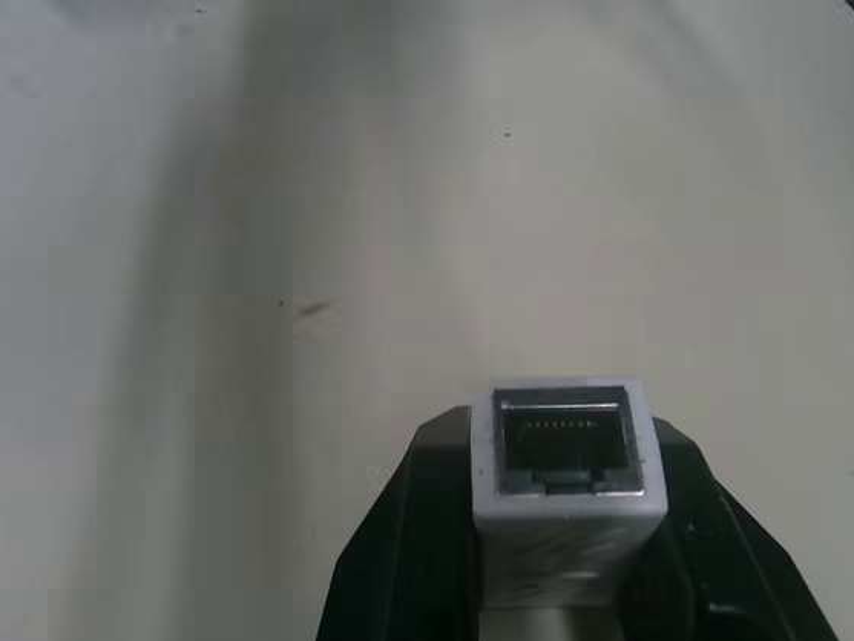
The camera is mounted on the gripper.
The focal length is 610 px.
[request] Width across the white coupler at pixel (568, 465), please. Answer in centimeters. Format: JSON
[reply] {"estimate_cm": 2.1}
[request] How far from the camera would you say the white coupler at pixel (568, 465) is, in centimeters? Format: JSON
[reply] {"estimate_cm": 7.0}
